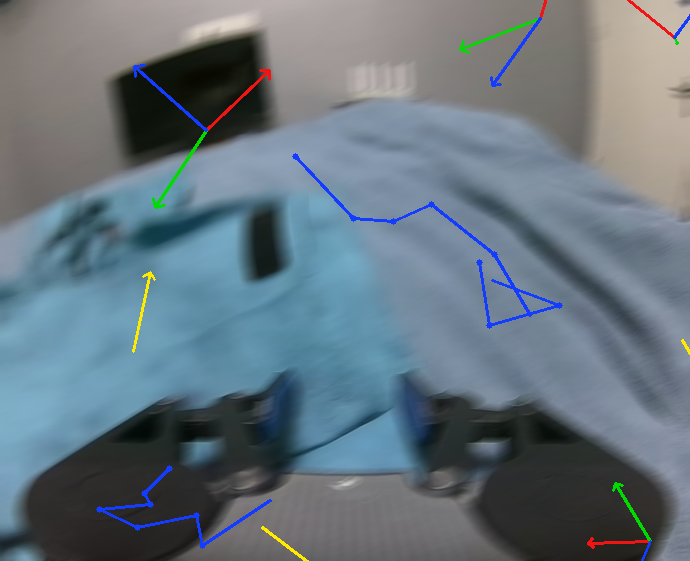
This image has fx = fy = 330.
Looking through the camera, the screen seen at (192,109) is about 1.36m away.
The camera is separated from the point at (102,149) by 1.50m.
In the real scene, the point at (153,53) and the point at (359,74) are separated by 1.17m, point to point.
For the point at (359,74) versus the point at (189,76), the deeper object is the point at (359,74).
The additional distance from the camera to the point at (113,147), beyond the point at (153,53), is 0.22m.
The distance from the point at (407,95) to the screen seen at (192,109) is 1.10m.
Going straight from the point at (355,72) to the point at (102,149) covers 1.54m.
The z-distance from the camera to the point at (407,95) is 1.54m.
